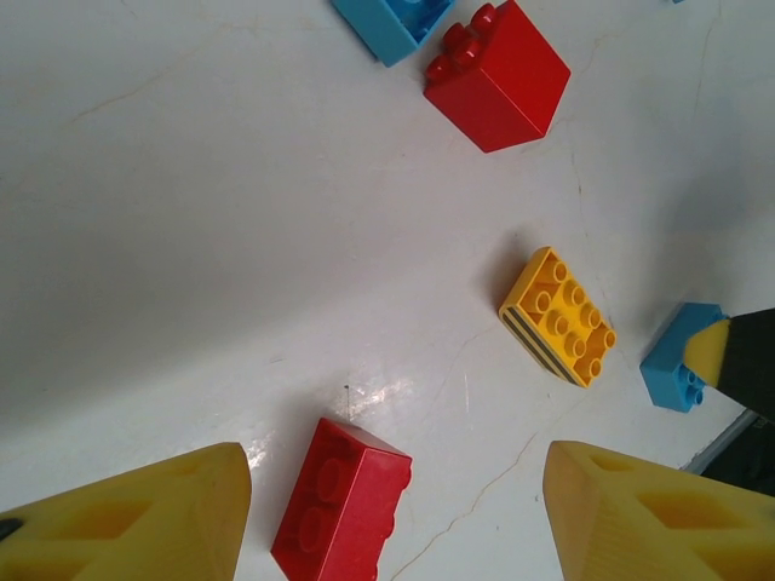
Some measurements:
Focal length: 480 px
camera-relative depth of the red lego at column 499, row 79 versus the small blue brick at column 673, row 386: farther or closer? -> Closer.
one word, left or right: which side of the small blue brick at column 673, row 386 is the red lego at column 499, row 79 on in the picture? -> Left.
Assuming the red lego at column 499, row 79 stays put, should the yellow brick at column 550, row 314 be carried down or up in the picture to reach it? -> Up.
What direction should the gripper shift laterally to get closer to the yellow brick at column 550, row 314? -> Right.
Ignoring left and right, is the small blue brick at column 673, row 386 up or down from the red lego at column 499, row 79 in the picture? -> Down.
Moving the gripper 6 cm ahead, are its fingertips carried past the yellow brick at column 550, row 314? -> No.
